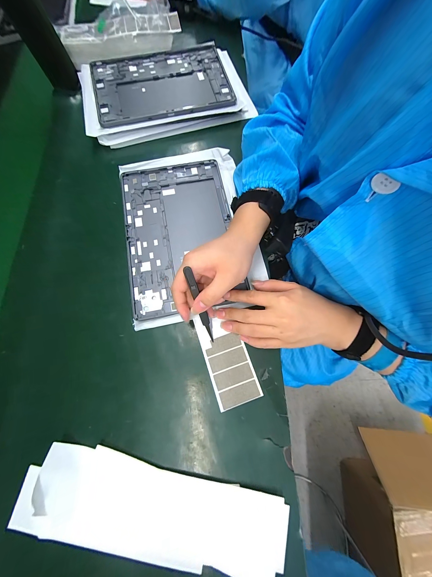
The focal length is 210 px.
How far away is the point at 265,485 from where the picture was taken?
24.4 cm

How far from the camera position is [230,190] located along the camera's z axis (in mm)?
365

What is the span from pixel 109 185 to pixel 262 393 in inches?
16.12

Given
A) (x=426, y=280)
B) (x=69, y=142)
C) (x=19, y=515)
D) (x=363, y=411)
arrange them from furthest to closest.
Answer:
(x=363, y=411), (x=69, y=142), (x=19, y=515), (x=426, y=280)

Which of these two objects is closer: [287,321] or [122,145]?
[287,321]

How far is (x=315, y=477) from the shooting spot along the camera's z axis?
0.835 metres

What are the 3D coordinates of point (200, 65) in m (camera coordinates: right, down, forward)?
(-0.032, -0.454, 0.412)

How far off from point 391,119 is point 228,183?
24.1cm

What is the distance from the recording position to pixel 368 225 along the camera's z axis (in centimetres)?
19.0

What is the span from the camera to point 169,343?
288 mm

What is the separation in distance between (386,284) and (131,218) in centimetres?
34.8

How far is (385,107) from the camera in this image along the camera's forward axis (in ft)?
0.513

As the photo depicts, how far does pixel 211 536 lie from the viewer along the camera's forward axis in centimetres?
24.2

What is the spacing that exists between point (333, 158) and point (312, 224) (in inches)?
3.61

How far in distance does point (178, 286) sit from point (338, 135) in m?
0.221

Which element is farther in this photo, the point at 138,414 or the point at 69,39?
the point at 69,39

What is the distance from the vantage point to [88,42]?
0.399m

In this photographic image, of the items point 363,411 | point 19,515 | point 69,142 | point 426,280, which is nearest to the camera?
point 426,280

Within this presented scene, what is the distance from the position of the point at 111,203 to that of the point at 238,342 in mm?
309

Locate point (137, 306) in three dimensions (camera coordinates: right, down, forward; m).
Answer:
(-0.112, 0.025, 0.293)

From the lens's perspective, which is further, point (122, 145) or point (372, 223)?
point (122, 145)

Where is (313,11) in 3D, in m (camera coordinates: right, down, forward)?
(0.228, -0.648, 0.471)

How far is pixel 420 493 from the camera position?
61.5 cm
